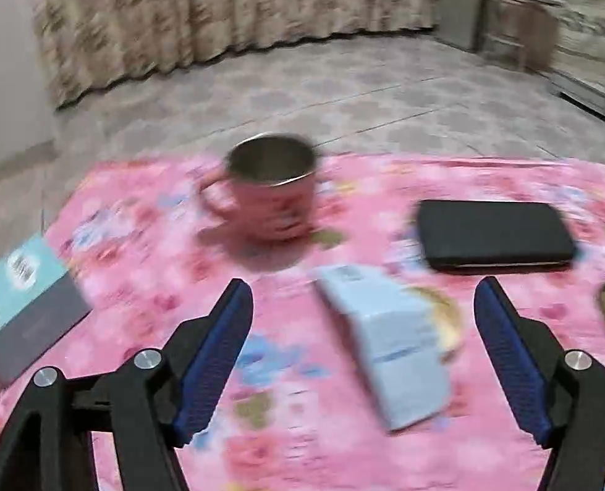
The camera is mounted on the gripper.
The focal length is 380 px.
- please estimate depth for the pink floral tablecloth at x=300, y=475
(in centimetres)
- Roughly 19.3 cm
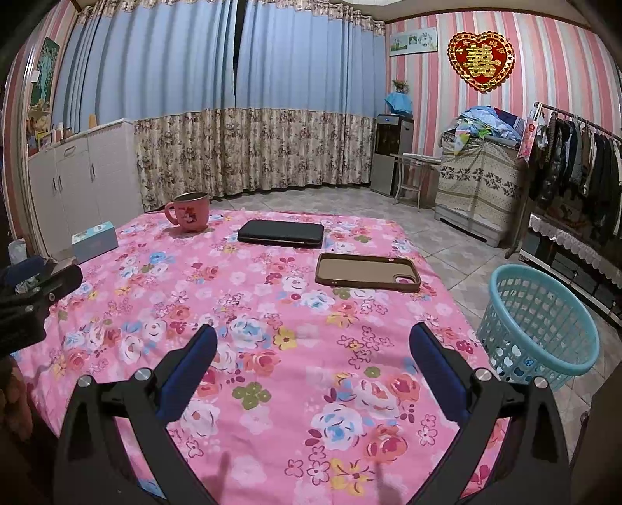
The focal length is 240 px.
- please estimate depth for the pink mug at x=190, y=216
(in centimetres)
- Roughly 42.8 cm
